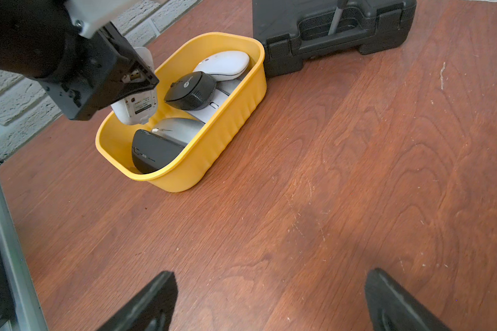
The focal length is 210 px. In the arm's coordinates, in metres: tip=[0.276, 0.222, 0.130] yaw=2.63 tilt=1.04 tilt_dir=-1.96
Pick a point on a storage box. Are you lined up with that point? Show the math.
Storage box: pixel (230, 118)
Going straight down, the gripper lands at: (300, 294)
Offset right in the image ≈ -0.079 m
Offset up in the image ≈ 0.188 m
Image right, in the arm's axes = (cos(yaw), sin(yaw)) = (cos(2.63), sin(2.63)) = (-0.872, 0.490)
Image up, in the arm's axes = (-sin(yaw), cos(yaw)) = (-0.490, -0.872)
Move = offset right · image right + offset up · image up = -0.079 · (-0.872, 0.490) + 0.188 · (-0.490, -0.872) = (-0.023, -0.203) m
Target = tip + move = (0.276, 0.222) + (-0.023, -0.203) = (0.253, 0.019) m
Distance to move = √((-0.023)² + (-0.203)²) = 0.204 m
Lined up (within 0.02 m)? 0.204 ≥ 0.02, so no
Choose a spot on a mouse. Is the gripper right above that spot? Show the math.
Mouse: pixel (136, 107)
Going straight down, the gripper lands at: (300, 294)
Offset right in the image ≈ -0.166 m
Offset up in the image ≈ 0.167 m
Image right, in the arm's axes = (cos(yaw), sin(yaw)) = (cos(2.63), sin(2.63)) = (-0.872, 0.490)
Image up, in the arm's axes = (-sin(yaw), cos(yaw)) = (-0.490, -0.872)
Move = offset right · image right + offset up · image up = -0.166 · (-0.872, 0.490) + 0.167 · (-0.490, -0.872) = (0.063, -0.227) m
Target = tip + move = (0.276, 0.222) + (0.063, -0.227) = (0.339, -0.005) m
Distance to move = √(0.063² + (-0.227)²) = 0.236 m
Lined up (within 0.02 m)? 0.236 ≥ 0.02, so no
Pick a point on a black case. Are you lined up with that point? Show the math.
Black case: pixel (279, 14)
Going straight down, the gripper lands at: (300, 294)
Offset right in the image ≈ -0.006 m
Offset up in the image ≈ 0.367 m
Image right, in the arm's axes = (cos(yaw), sin(yaw)) = (cos(2.63), sin(2.63)) = (-0.872, 0.490)
Image up, in the arm's axes = (-sin(yaw), cos(yaw)) = (-0.490, -0.872)
Move = offset right · image right + offset up · image up = -0.006 · (-0.872, 0.490) + 0.367 · (-0.490, -0.872) = (-0.175, -0.323) m
Target = tip + move = (0.276, 0.222) + (-0.175, -0.323) = (0.101, -0.101) m
Distance to move = √((-0.175)² + (-0.323)²) = 0.367 m
Lined up (within 0.02 m)? 0.367 ≥ 0.02, so no
